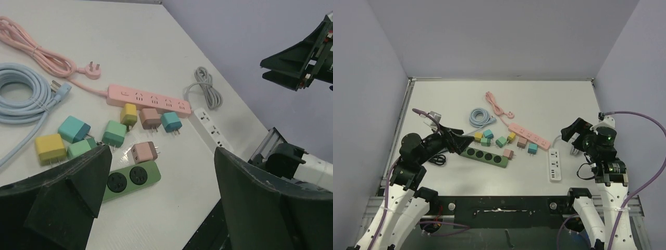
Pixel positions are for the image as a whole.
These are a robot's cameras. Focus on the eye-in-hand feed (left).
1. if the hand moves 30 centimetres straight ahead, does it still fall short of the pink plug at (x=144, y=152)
No.
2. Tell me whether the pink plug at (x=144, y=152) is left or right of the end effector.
Left.
